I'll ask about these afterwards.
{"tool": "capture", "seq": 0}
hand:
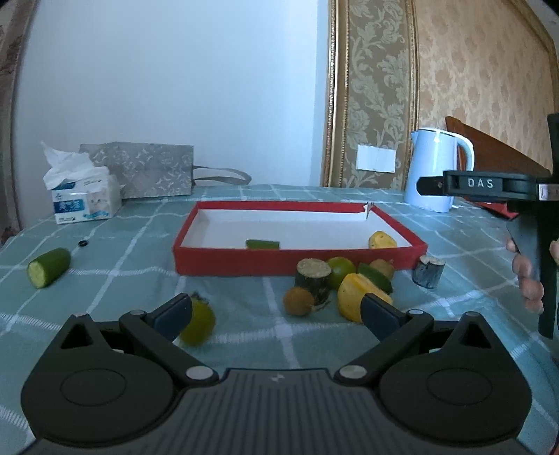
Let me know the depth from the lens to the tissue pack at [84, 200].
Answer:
38.8 cm
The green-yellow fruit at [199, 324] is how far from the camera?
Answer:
17.3 cm
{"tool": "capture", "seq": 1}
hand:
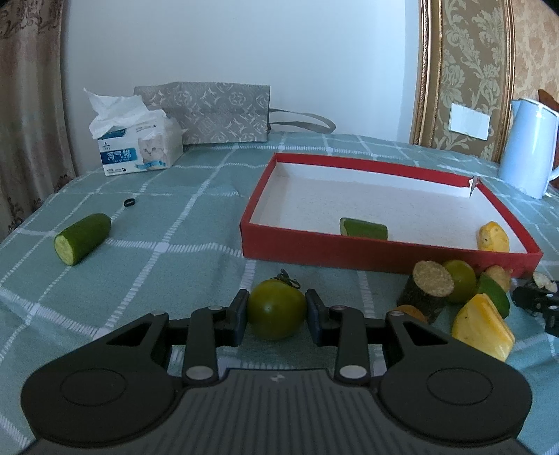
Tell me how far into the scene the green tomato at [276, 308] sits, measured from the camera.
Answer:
12.9 cm
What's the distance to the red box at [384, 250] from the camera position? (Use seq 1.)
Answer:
18.9 cm
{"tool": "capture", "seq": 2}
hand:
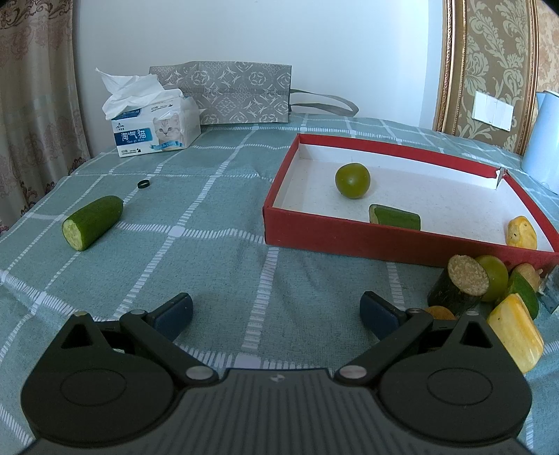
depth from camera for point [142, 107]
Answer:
34.3 cm
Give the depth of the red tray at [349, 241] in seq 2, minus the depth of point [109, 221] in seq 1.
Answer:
-5.8 cm
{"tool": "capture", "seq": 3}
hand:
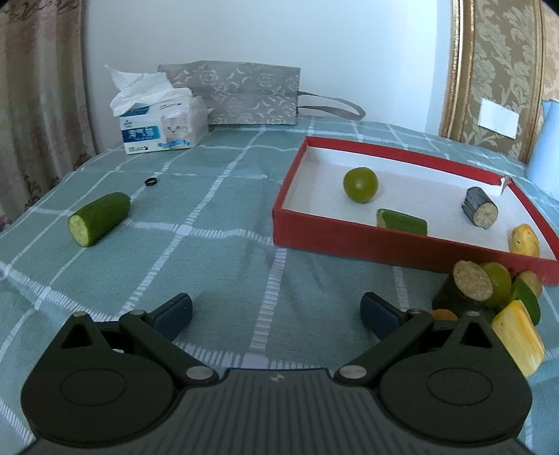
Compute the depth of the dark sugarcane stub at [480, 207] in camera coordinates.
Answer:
22.0 cm
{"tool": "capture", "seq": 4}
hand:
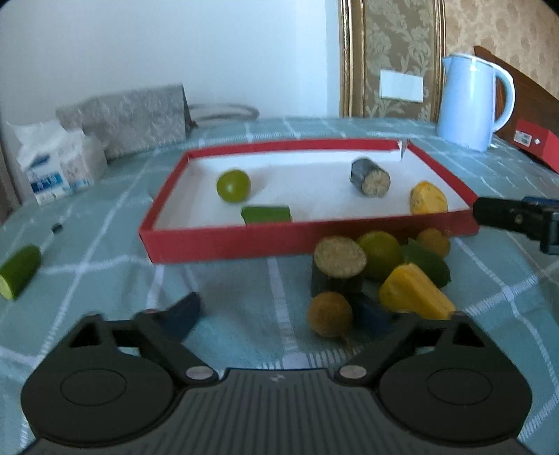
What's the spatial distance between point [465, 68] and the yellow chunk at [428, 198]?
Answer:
48.3 cm
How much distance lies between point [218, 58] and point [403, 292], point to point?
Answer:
77.6 cm
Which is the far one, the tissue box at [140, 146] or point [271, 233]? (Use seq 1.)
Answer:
the tissue box at [140, 146]
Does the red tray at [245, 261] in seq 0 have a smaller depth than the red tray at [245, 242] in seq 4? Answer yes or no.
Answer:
no
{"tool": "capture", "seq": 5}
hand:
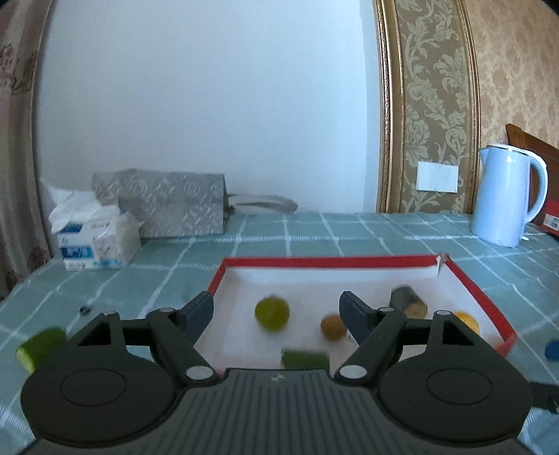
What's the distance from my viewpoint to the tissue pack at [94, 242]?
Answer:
34.2 cm
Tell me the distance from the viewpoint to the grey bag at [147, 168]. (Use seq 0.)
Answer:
53.5 cm
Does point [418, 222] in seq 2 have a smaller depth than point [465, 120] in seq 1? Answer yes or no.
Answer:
yes
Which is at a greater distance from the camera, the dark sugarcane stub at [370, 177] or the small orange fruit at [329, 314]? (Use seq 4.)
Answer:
the dark sugarcane stub
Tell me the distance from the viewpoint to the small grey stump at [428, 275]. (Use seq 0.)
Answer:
26.8 cm
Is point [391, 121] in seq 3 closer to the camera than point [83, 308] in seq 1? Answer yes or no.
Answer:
no
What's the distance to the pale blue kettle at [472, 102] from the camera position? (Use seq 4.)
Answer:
43.0 cm
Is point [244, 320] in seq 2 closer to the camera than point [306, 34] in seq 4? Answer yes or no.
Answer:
yes
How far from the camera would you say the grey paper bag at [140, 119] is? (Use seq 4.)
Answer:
42.3 cm
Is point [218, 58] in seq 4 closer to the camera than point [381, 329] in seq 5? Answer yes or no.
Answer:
no
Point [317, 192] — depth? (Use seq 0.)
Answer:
72.3 cm
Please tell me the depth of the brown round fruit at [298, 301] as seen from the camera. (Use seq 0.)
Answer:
21.7 cm
